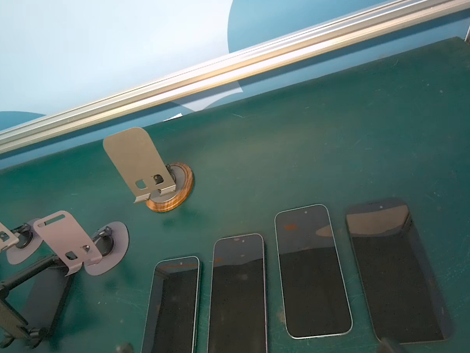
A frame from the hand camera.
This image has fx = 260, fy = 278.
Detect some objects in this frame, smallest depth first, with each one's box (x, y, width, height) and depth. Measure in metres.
- black smartphone: [346, 198, 107, 145], 0.267 m
- black smartphone: [275, 204, 77, 135], 0.291 m

